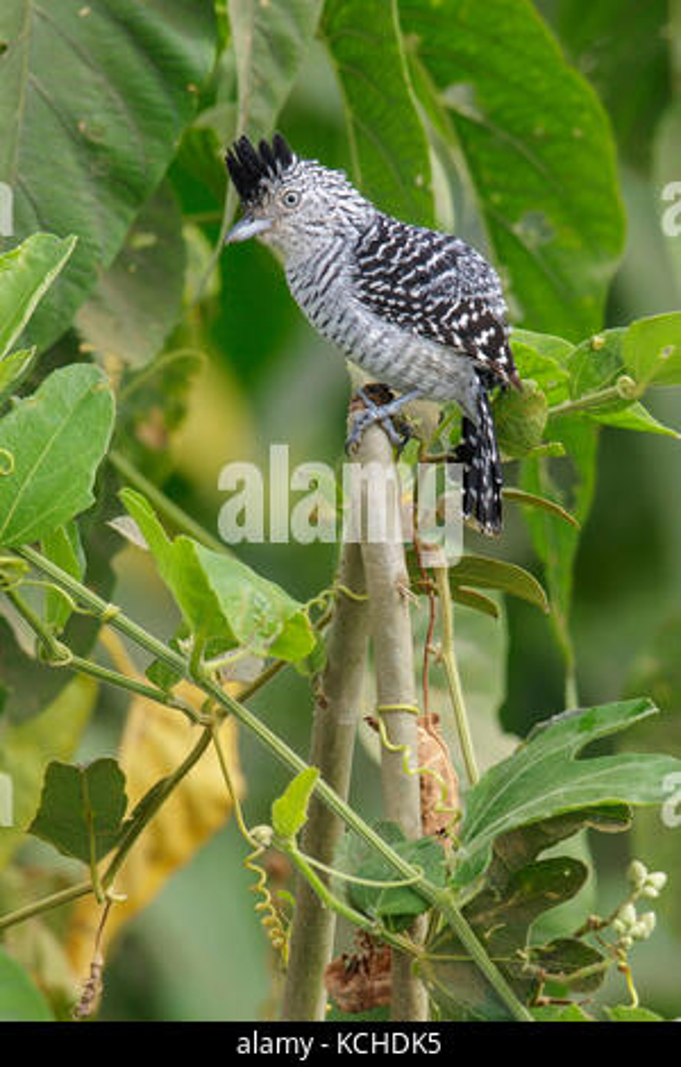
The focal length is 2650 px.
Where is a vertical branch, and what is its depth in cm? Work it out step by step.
Location: (393, 668)
Opposite edges: (375, 427), (412, 1018)
Span in the image = sqrt((412 - 375)**2 + (1018 - 427)**2) = 592 px
Real span ~ 18.9 cm
Depth = focal length * real span / span in the image = 2650 * 18.9 / 592 = 84.6 cm
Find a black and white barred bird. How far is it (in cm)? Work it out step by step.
Location: (387, 298)
Opposite edges: (246, 139), (500, 525)
Span in the image = sqrt((500 - 246)**2 + (525 - 139)**2) = 462 px
Real span ~ 17.7 cm
Depth = focal length * real span / span in the image = 2650 * 17.7 / 462 = 101.5 cm
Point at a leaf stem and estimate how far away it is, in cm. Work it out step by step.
Location: (287, 759)
Opposite edges: (19, 555), (527, 1013)
Span in the image = sqrt((527 - 19)**2 + (1013 - 555)**2) = 684 px
Real span ~ 21.2 cm
Depth = focal length * real span / span in the image = 2650 * 21.2 / 684 = 82.1 cm
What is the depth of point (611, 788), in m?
0.798
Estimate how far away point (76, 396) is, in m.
0.808
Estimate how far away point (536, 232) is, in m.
1.247
